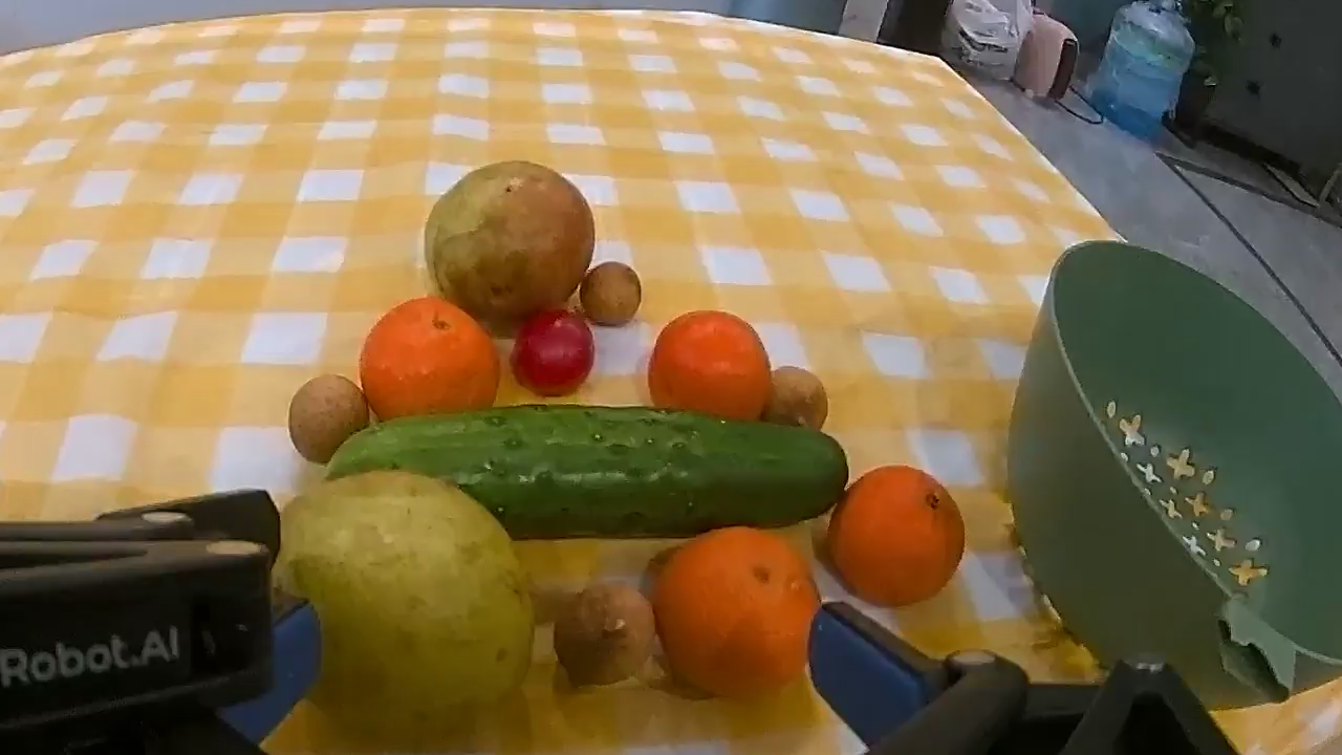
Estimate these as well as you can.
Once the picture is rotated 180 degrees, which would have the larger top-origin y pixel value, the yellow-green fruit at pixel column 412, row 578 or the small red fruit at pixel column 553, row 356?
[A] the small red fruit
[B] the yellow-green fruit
[A] the small red fruit
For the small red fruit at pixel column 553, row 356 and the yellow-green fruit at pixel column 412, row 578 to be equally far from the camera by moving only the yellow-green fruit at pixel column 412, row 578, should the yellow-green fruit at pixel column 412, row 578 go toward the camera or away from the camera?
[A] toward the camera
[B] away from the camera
[B] away from the camera
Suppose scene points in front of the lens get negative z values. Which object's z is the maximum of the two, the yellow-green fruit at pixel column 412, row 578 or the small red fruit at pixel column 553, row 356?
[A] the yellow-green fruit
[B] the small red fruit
[A] the yellow-green fruit
